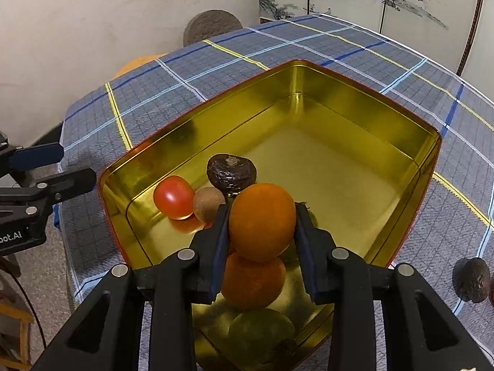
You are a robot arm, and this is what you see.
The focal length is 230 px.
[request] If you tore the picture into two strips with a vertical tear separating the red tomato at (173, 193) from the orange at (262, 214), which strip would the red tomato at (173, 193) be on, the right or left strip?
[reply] Left.
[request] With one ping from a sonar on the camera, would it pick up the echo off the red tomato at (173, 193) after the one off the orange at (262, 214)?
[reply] Yes.
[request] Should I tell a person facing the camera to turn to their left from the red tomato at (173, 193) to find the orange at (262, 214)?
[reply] Yes.
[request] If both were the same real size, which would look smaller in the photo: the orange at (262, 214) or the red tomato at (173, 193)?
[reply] The red tomato.
